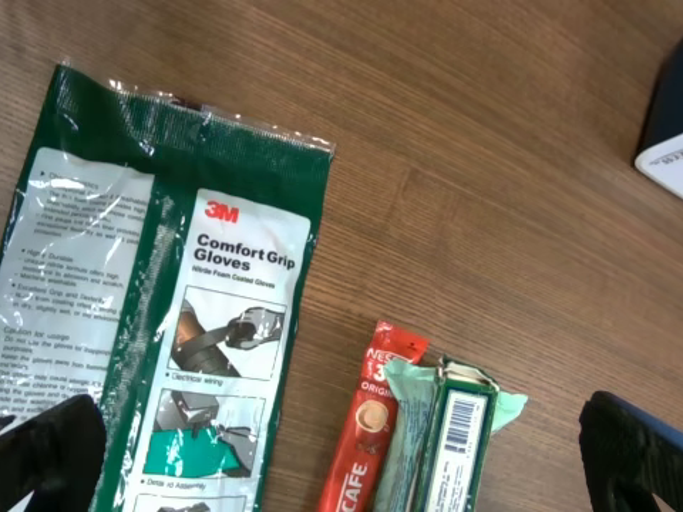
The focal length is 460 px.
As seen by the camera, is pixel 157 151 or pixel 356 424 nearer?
pixel 157 151

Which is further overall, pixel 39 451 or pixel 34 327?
pixel 34 327

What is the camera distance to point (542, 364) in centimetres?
29.9

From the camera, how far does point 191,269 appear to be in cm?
21.5

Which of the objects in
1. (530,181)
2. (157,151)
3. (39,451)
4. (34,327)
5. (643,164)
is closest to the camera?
(39,451)

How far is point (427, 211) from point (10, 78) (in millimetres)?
219

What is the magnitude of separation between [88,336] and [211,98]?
0.423 feet

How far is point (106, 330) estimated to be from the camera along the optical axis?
7.99 inches

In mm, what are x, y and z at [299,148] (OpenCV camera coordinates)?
(-23, -58, 251)

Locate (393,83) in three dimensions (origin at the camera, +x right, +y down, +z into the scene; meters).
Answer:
(0.031, -0.102, 0.273)

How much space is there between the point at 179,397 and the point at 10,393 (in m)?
0.067

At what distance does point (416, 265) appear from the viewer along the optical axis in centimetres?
27.2

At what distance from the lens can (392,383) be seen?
0.808ft

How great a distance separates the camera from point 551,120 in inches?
12.26

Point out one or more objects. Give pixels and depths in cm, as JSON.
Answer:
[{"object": "barcode", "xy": [454, 444], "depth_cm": 20.0}, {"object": "red coffee stick", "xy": [370, 444], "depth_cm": 24.9}]

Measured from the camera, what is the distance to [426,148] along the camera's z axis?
0.278 metres

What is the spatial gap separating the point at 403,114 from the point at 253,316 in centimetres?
14.7

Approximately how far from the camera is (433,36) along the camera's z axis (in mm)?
284
